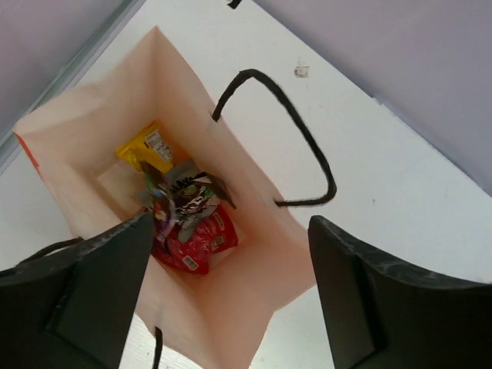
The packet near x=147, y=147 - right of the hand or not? no
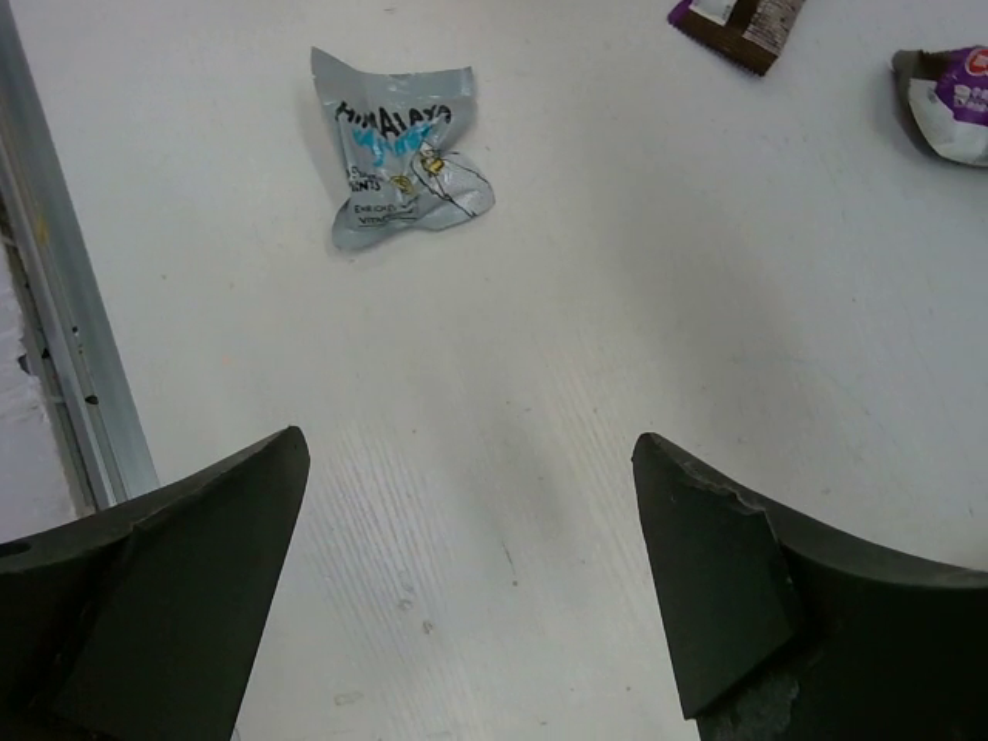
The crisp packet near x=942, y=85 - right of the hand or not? yes
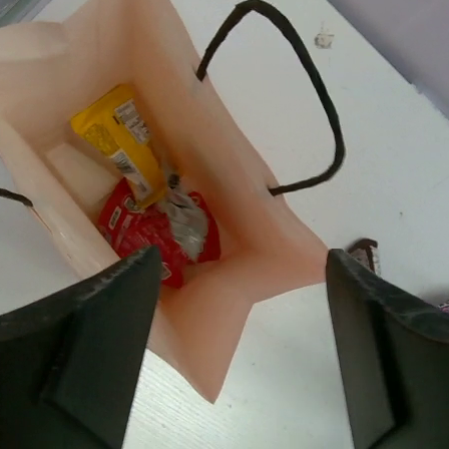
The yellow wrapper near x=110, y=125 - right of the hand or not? no
